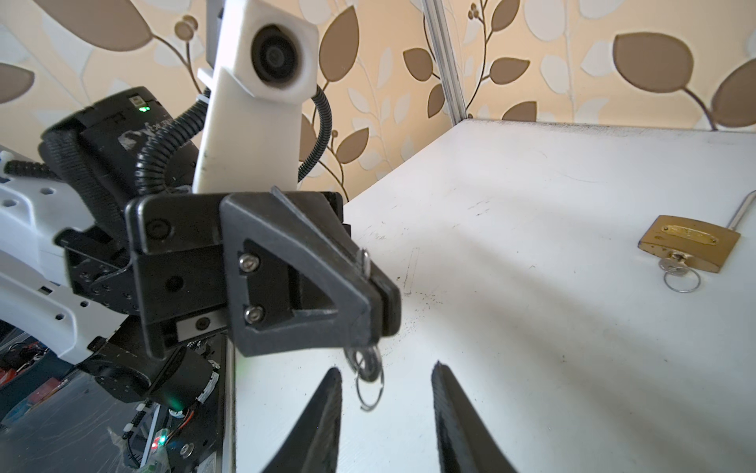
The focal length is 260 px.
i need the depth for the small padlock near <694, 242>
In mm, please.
That's 250 mm.
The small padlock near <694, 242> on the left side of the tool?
No
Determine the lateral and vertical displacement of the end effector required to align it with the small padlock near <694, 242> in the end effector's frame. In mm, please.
Move the gripper 293 mm to the right and 35 mm down.
